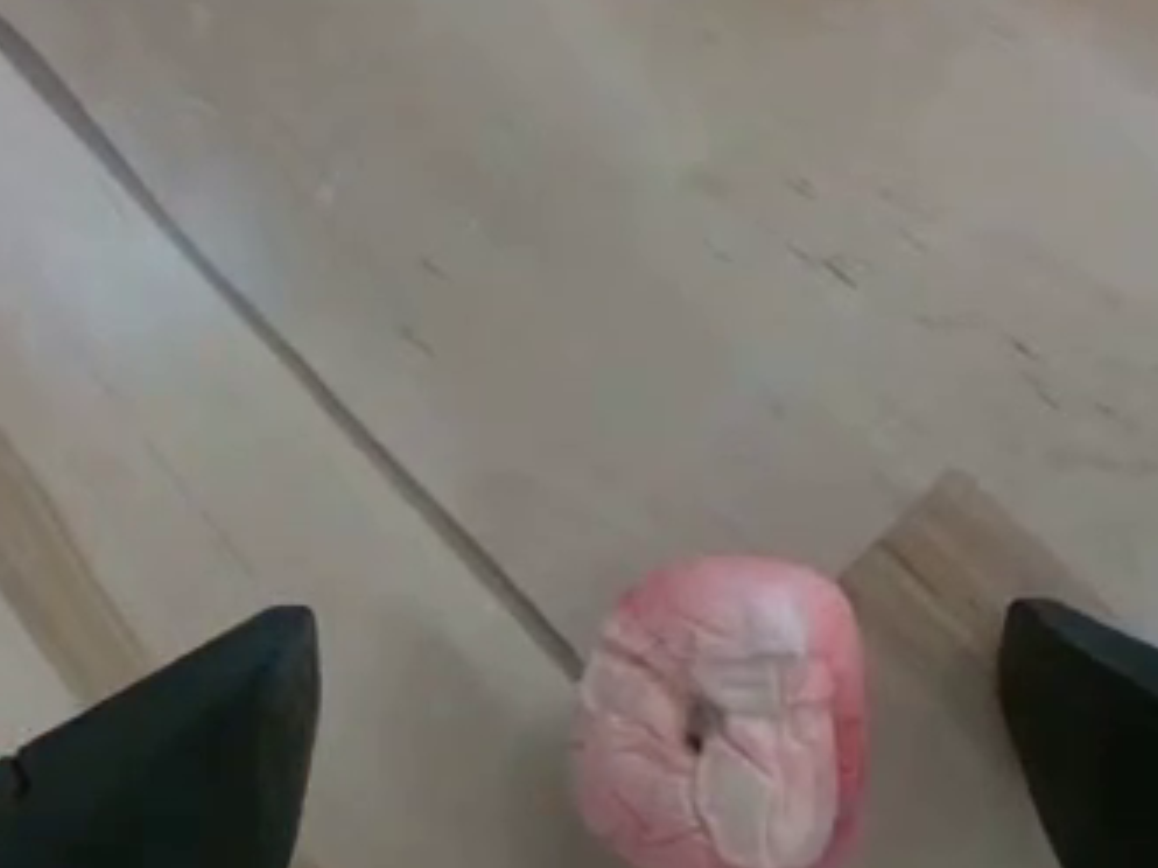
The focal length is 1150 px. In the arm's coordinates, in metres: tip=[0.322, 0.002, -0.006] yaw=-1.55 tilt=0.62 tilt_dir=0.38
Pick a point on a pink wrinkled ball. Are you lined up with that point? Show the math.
Pink wrinkled ball: pixel (718, 694)
Spot straight below the gripper: (696, 655)
Error right in the picture ≈ 0.003 m
Error up in the picture ≈ -0.004 m
Picture right, in the arm's axes = (cos(yaw), sin(yaw)) = (cos(-1.55), sin(-1.55)) = (0.021, -1.000)
Picture up, in the arm's axes = (-sin(yaw), cos(yaw)) = (1.000, 0.021)
Move = error right × picture right + error up × picture up = 0.003 × (0.021, -1.000) + (-0.004) × (1.000, 0.021) = (-0.004, -0.003) m
Target = tip + move = (0.322, 0.002) + (-0.004, -0.003) = (0.318, -0.001) m
Length of the move = √((-0.004)² + (-0.003)²) = 0.005 m
Lined up (within 0.02 m)? 0.005 < 0.02, so yes
